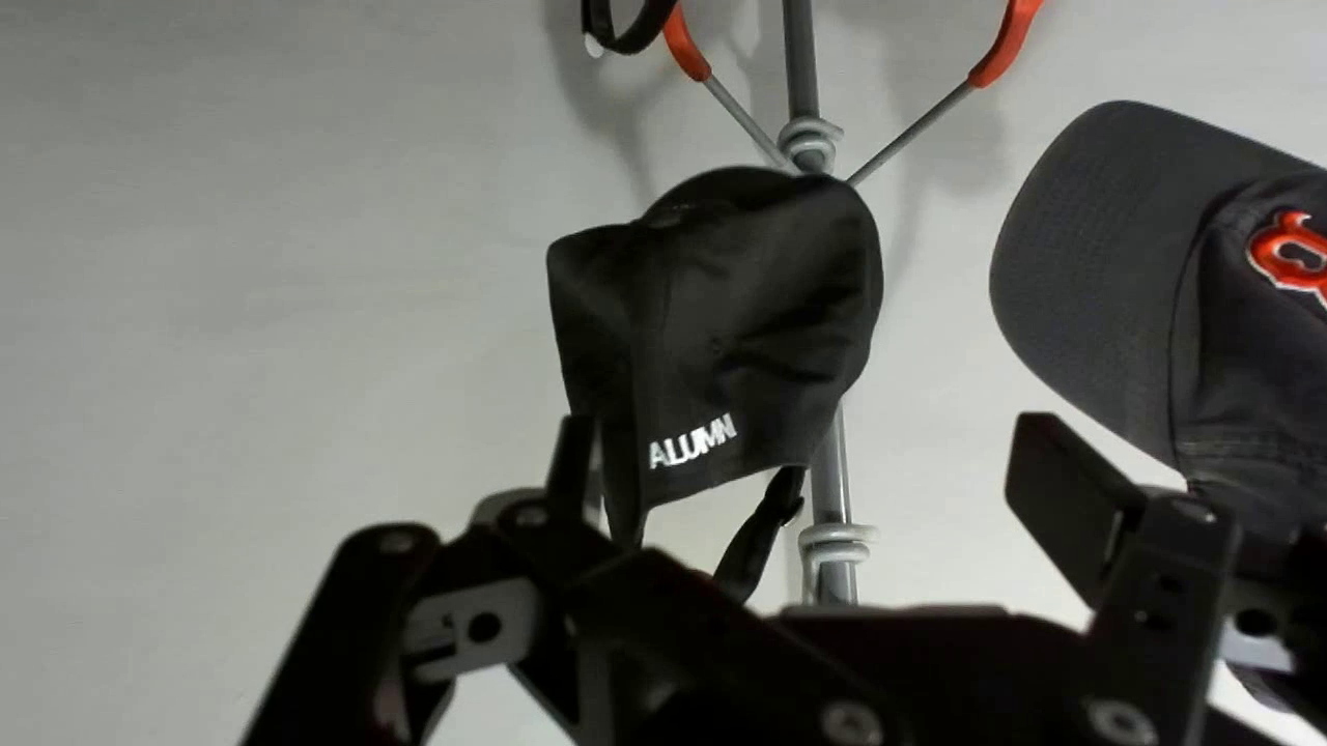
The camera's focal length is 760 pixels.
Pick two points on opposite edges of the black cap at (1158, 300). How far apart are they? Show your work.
Actual size ~ 15.2 cm
Opposite edges: (1158, 109), (1158, 458)
Size in pixels = 458 - 109 = 349 px
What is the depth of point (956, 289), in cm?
79.7
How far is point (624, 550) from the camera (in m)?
0.10
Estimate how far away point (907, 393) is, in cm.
75.9
